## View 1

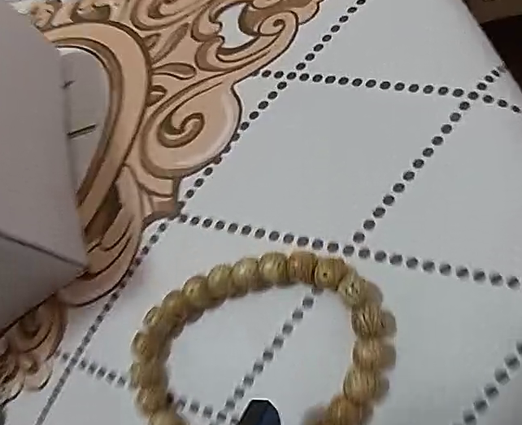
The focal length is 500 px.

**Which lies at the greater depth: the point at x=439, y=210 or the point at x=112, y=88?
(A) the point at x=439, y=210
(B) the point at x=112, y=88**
B

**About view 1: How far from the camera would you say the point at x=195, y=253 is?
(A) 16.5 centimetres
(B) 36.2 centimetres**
A

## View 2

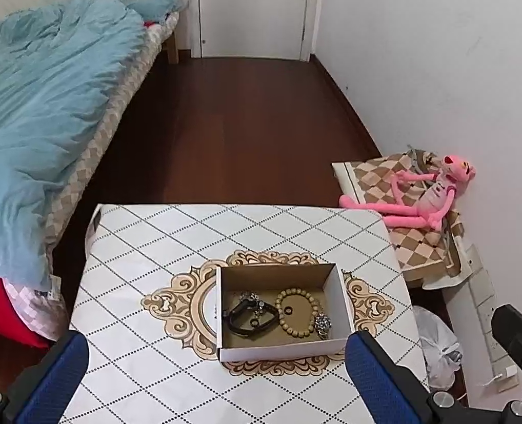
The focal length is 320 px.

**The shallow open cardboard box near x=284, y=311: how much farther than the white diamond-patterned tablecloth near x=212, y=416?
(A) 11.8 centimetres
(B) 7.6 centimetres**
A

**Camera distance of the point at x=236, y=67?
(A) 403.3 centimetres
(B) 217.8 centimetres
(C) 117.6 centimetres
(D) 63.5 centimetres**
B

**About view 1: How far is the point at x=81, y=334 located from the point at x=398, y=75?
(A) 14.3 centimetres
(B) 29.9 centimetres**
A

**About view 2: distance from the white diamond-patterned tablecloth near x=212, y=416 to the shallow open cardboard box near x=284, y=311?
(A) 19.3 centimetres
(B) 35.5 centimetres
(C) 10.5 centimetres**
A

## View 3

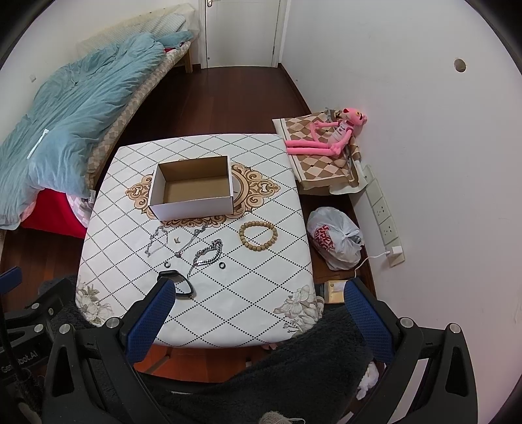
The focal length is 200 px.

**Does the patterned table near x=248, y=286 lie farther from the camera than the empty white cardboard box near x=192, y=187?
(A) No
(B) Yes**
A

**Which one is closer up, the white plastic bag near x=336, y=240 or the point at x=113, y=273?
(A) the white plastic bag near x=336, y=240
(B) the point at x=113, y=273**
B

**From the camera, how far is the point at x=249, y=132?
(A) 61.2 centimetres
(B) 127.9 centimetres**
B

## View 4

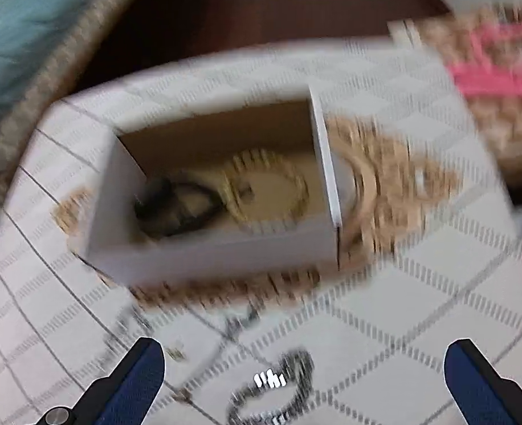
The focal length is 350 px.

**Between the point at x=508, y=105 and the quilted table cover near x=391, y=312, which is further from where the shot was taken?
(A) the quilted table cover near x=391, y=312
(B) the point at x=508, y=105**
B

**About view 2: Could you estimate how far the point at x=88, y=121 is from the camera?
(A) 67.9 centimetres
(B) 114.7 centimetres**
A

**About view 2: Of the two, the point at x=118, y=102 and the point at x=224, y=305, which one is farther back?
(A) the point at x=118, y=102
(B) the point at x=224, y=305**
A

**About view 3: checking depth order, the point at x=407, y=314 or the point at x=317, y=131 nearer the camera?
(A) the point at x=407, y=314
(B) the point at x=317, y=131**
A

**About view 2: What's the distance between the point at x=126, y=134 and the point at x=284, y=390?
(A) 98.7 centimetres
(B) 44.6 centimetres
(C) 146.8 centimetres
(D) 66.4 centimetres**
C

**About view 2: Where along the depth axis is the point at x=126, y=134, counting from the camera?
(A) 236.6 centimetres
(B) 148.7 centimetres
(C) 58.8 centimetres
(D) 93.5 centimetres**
B

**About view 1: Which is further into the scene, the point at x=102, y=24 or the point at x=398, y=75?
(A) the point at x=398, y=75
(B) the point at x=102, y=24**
B

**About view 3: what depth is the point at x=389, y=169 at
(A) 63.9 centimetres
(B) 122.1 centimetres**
A

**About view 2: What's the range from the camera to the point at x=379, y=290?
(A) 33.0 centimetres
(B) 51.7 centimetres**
B

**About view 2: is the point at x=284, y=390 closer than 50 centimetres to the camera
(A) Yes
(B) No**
A

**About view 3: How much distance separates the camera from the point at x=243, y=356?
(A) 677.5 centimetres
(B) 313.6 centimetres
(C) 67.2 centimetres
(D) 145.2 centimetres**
C

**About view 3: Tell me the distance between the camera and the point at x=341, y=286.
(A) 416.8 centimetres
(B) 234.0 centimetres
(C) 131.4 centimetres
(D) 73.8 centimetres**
D

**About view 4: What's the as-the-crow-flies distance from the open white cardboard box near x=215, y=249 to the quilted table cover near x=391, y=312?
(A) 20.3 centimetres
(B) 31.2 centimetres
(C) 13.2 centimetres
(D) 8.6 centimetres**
C

